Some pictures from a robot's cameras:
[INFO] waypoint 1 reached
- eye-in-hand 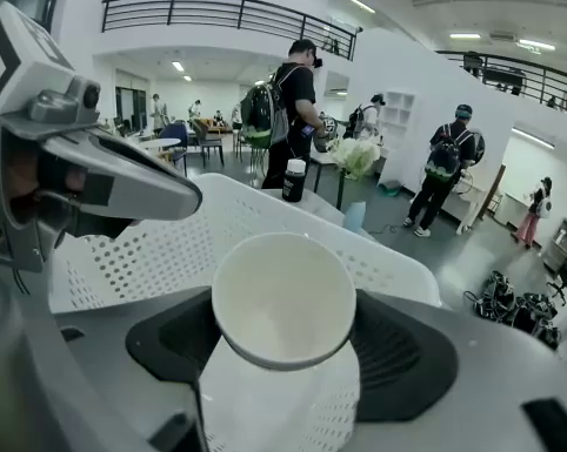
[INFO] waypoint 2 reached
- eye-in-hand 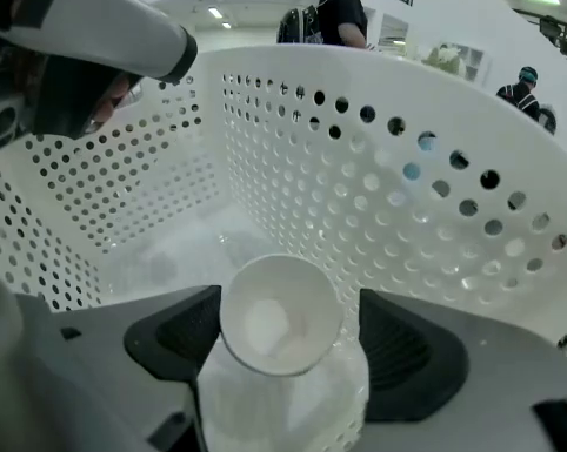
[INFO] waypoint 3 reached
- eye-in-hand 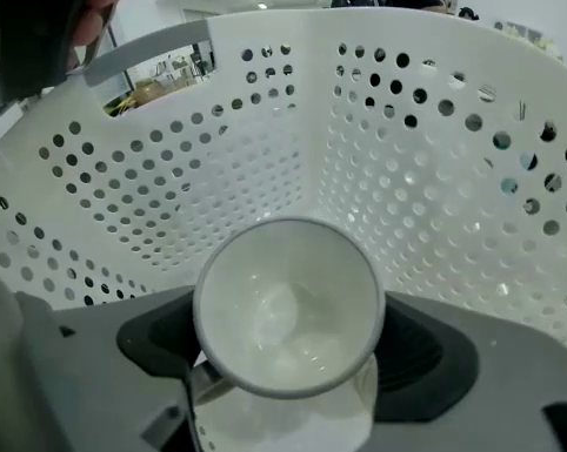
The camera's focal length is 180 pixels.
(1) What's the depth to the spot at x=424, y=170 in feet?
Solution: 0.3 ft
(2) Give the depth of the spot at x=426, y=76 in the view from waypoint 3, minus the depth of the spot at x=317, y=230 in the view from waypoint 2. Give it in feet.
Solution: -0.3 ft
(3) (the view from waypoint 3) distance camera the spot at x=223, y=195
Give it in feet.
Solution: 0.5 ft
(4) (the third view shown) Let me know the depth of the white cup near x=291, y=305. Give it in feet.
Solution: 0.3 ft
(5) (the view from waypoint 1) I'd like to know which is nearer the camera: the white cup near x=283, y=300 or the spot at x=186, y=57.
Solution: The white cup near x=283, y=300
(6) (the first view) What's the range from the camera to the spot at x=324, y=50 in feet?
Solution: 10.0 ft
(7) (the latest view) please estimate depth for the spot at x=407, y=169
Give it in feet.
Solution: 0.3 ft
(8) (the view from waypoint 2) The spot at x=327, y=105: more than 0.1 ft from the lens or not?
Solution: Yes
